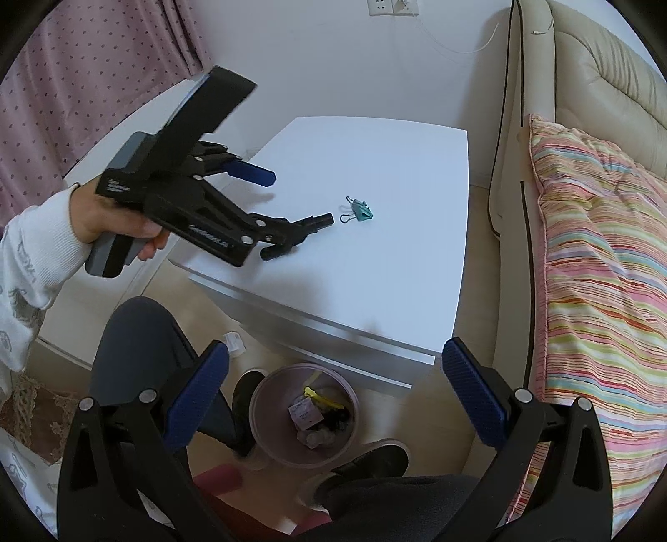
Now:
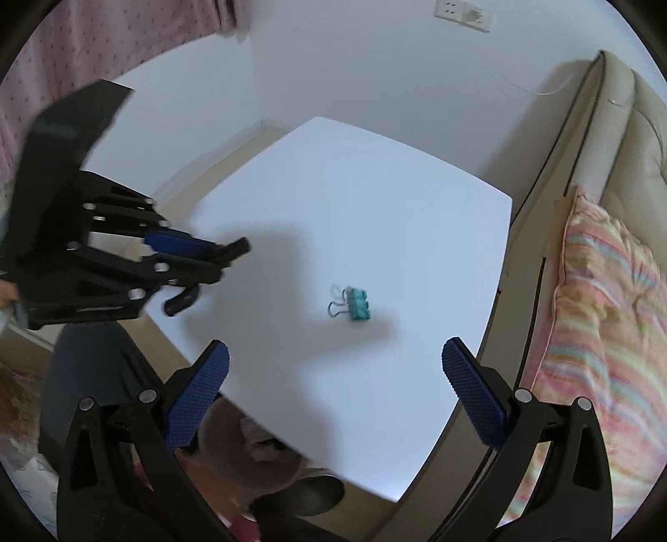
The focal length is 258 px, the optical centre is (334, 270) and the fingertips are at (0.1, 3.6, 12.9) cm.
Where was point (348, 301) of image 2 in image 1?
[353, 211]
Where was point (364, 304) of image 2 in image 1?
[366, 210]
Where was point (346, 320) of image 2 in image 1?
[355, 222]
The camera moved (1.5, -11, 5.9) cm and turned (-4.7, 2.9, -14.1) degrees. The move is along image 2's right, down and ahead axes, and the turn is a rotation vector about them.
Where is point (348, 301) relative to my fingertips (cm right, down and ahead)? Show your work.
In image 1: (353, 211)
Lens distortion: small
With the camera's turn undone = (353, 211) rotated by (4.7, -2.9, 14.1) degrees = (357, 194)
Parallax in y = 194 − 301 = -107 px
Pixels from centre = 194 − 270 = -76 px
Depth = (focal length × move down − pixels from centre × move ahead) ÷ parallax = (258 × (-11) − (-76) × 5.9) ÷ (-107) = (-2838 − (-448.4)) ÷ (-107) = -2389.6 ÷ (-107) = 22.3 cm
Right of the camera = (x − centre x) × depth ÷ focal length = (348 − 334) × 22.3 ÷ 258 = 1.2 cm
Down from the camera = (y − centre y) × depth ÷ focal length = (301 − 270) × 22.3 ÷ 258 = 2.7 cm
Offset = (right, down, depth) − fingertips = (1.2, 2.7, 22.3) − (0.1, 3.6, 12.9) = (1.1, -0.9, 9.4) cm
Would the fingertips close on that exact spot? no
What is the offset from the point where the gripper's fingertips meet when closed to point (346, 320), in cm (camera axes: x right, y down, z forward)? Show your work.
In image 1: (355, 222)
Lens distortion: small
With the camera's turn undone = (355, 222) rotated by (4.7, -2.9, 14.1) degrees = (356, 205)
Parallax in y = 205 − 320 = -115 px
Pixels from centre = 205 − 270 = -65 px
Depth = (focal length × move down − pixels from centre × move ahead) ÷ parallax = (258 × (-11) − (-65) × 5.9) ÷ (-115) = (-2838 − (-383.5)) ÷ (-115) = -2454.5 ÷ (-115) = 21.3 cm
Right of the camera = (x − centre x) × depth ÷ focal length = (346 − 334) × 21.3 ÷ 258 = 1.0 cm
Down from the camera = (y − centre y) × depth ÷ focal length = (320 − 270) × 21.3 ÷ 258 = 4.1 cm
Offset = (right, down, depth) − fingertips = (1.0, 4.1, 21.3) − (0.1, 3.6, 12.9) = (0.9, 0.5, 8.4) cm
Would the fingertips close on that exact spot? no
